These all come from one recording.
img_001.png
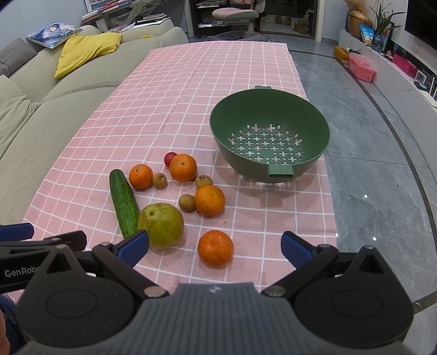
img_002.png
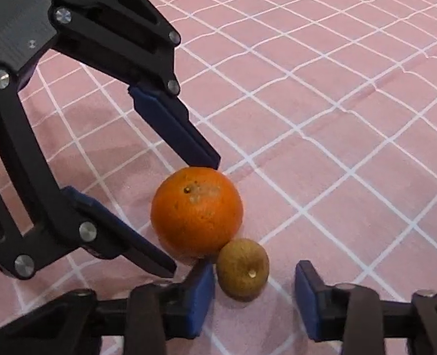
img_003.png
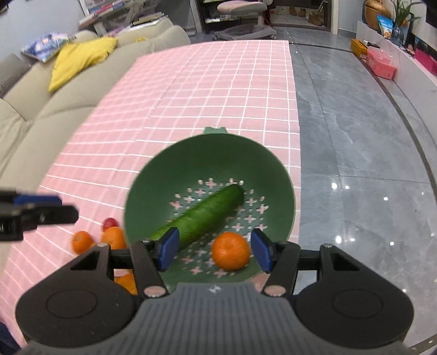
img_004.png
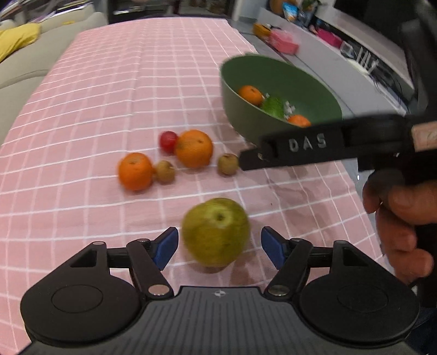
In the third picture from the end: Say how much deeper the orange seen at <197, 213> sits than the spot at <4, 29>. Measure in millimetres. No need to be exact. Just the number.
46

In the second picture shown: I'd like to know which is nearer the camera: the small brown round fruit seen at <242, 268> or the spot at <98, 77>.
small brown round fruit seen at <242, 268>

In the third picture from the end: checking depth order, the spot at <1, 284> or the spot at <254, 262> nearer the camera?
spot at <254, 262>

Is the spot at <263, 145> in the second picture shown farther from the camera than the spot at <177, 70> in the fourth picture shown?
no

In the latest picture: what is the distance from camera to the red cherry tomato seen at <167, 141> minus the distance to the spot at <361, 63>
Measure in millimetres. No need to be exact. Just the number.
-938

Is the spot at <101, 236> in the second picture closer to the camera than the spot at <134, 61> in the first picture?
yes

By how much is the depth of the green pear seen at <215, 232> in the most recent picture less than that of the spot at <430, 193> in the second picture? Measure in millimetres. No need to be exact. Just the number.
36

